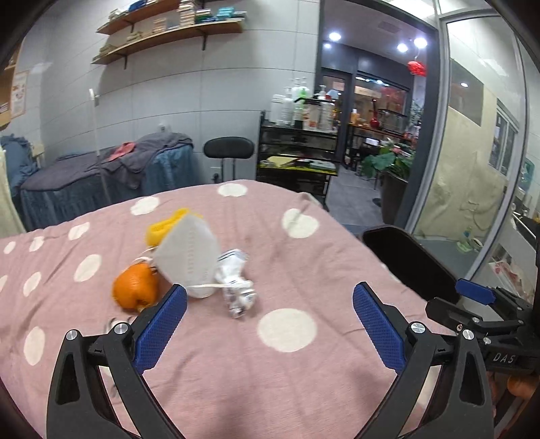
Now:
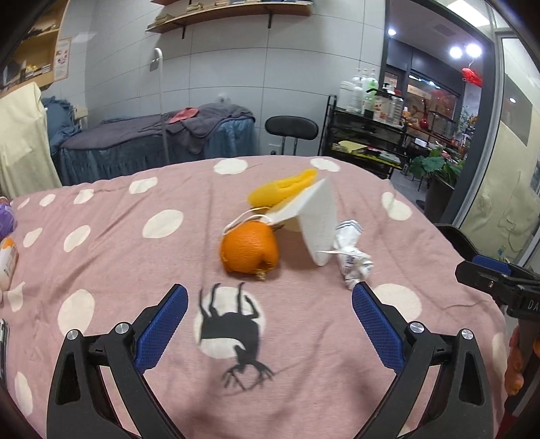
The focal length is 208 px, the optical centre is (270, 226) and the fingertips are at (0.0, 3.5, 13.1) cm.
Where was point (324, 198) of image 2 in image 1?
[182, 238]
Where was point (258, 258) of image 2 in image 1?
[134, 297]
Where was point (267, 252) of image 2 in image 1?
[139, 291]
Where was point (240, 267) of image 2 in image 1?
[126, 305]
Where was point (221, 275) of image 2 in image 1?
[118, 311]
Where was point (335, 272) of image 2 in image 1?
[222, 302]
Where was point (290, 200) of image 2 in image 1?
[161, 242]
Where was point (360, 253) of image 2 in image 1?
[241, 282]
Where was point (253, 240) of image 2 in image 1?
[132, 282]
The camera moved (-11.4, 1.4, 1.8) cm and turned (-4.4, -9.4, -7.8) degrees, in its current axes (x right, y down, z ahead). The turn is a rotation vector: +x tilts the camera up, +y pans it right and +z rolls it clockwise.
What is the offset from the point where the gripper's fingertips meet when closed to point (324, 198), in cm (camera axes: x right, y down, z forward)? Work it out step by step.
In image 1: (182, 238)
Lens distortion: small
With the camera's turn undone = (182, 238) rotated by (4.4, 9.4, 7.8) degrees = (220, 213)
Shift in x = 220 - 324 = -104 px
Pixels from centre = 220 - 270 = -50 px
Depth = (focal length × move right - pixels from centre × move ahead) / shift = (208 × (-11.4) - (-50) × 1.8) / (-104) = (-2371.2 - (-90)) / (-104) = -2281.2 / (-104) = 21.9 cm
Right of the camera ≈ 5.8 cm
Down from the camera ≈ -3.1 cm
Offset = (right, down, depth) - fingertips = (5.8, -3.1, 21.9) - (0.0, 3.5, 13.1) = (5.8, -6.6, 8.8) cm
If I closed now, would that point be between the fingertips? no
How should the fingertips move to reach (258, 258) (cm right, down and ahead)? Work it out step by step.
In image 1: (134, 297)
Lens distortion: too large to triangulate
Depth ≈ 19.3 cm
Right of the camera = (x - centre x) × depth / focal length = (258 - 270) × 19.3 / 208 = -1.1 cm
Down from the camera = (y - centre y) × depth / focal length = (258 - 226) × 19.3 / 208 = 3.0 cm
Offset = (right, down, depth) - fingertips = (-1.1, 3.0, 19.3) - (0.0, 3.5, 13.1) = (-1.1, -0.5, 6.2) cm
If I closed now, would that point be between the fingertips? no
